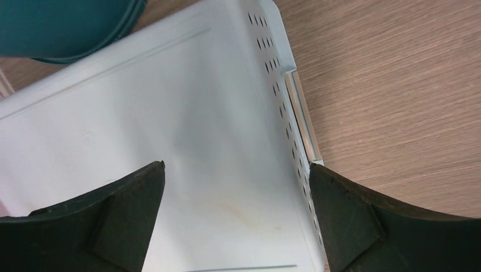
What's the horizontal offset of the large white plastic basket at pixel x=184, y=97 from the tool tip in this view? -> 3.0 cm to the left
